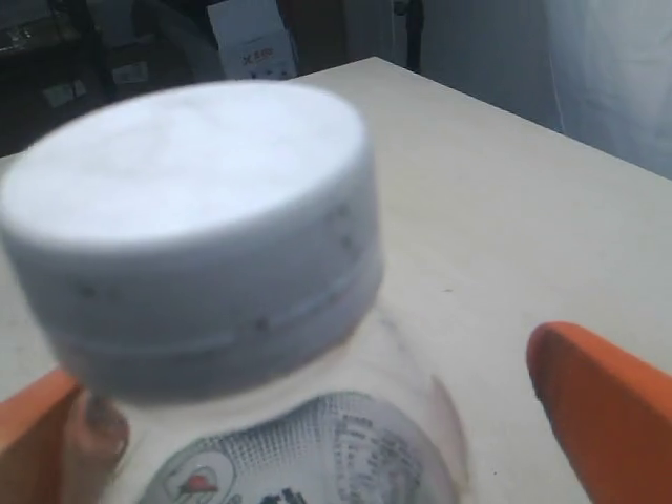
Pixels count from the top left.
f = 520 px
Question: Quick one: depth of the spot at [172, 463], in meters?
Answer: Roughly 0.071 metres.

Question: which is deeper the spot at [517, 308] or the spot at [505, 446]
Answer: The spot at [517, 308].

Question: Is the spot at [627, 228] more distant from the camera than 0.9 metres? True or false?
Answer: False.

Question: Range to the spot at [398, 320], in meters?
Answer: Roughly 0.347 metres.

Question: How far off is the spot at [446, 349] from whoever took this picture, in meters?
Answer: Roughly 0.103 metres.

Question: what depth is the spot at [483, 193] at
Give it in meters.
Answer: Roughly 0.473 metres.

